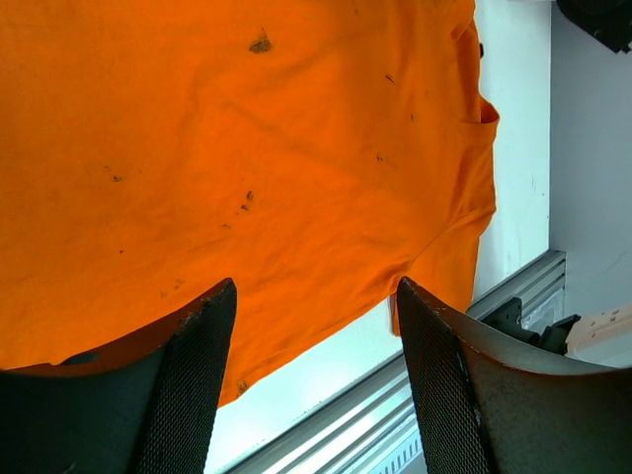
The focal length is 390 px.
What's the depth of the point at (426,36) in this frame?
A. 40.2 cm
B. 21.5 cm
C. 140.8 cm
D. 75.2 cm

A

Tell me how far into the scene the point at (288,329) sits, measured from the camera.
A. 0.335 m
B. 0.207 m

A

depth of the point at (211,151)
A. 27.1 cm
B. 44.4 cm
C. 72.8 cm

A

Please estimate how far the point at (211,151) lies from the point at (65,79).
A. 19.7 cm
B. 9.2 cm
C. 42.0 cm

B

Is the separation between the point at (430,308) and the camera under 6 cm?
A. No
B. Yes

A

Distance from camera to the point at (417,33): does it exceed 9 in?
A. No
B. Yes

B

